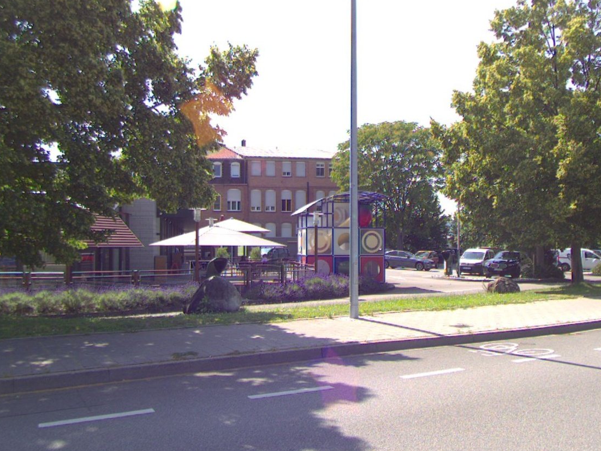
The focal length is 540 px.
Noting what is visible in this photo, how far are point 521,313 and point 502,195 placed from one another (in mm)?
8427

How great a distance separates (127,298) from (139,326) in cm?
780

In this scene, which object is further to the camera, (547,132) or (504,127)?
(504,127)

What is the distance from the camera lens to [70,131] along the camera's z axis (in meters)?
9.71

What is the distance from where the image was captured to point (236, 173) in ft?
233

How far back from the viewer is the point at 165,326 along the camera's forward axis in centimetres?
867

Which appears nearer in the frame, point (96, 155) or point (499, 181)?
point (96, 155)

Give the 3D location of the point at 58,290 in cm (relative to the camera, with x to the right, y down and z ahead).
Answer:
(-697, 180, 1538)

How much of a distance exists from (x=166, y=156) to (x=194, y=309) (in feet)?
10.4

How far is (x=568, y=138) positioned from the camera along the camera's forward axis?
16.4 metres

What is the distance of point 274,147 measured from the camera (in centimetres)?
7624

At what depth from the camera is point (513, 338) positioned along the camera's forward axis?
9.04 m

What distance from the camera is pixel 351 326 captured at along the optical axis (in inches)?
360

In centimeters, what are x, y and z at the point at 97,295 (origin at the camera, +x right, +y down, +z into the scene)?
(-606, 201, 1591)

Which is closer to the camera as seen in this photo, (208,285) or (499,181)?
(208,285)

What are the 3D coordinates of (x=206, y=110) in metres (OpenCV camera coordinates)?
(-1.92, -2.27, 11.03)

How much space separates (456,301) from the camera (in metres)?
12.7

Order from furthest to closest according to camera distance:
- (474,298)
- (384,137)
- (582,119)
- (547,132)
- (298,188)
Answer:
(298,188) → (384,137) → (547,132) → (582,119) → (474,298)

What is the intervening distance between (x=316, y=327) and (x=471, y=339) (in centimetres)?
257

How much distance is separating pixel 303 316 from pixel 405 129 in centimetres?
4922

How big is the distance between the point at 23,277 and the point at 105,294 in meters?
2.57

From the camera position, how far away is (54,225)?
1128cm

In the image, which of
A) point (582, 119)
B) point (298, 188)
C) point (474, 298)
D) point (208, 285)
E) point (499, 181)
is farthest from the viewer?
point (298, 188)
